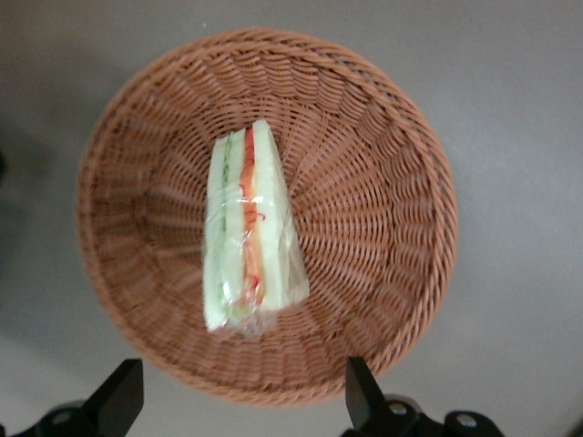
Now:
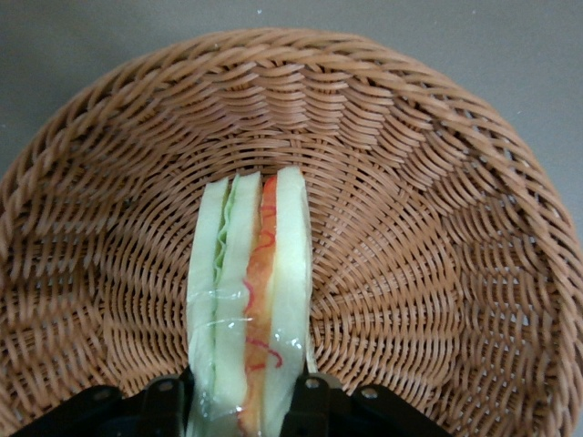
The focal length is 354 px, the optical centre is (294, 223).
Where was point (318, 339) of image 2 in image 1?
[298, 229]
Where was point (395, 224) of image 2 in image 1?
[327, 142]
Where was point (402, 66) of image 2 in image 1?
[286, 37]
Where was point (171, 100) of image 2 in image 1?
[161, 94]
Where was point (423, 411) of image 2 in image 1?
[378, 267]
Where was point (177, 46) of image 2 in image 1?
[155, 61]
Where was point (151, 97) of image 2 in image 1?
[148, 96]
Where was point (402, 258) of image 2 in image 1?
[337, 164]
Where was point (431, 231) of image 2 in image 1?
[352, 141]
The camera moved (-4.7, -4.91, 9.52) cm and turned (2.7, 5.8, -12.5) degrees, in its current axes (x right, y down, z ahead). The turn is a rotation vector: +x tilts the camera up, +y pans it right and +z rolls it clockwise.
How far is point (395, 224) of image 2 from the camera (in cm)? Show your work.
Same point in image 1: (327, 142)
Lens distortion: small
Without the rotation = (327, 142) rotated by (-2.7, -5.8, 12.5) degrees = (306, 165)
Parallax in x = 306 - 395 = -89 px
Pixels from centre = 306 - 294 = 12 px
Depth = (focal length · move right - pixels from centre · move ahead) / parallax = (354 · (-4.7) - 12 · 9.52) / (-89) = (-1663.8 - 114.24) / (-89) = -1778.04 / (-89) = 20.0 cm
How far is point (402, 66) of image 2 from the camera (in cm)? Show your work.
Same point in image 1: (286, 37)
Lens distortion: small
Without the rotation = (286, 37) rotated by (-2.7, -5.8, 12.5) degrees = (289, 56)
Parallax in x = 289 - 402 = -113 px
Pixels from centre = 289 - 294 = -5 px
Depth = (focal length · move right - pixels from centre · move ahead) / parallax = (354 · (-4.7) - (-5) · 9.52) / (-113) = (-1663.8 - (-47.6)) / (-113) = -1616.2 / (-113) = 14.3 cm
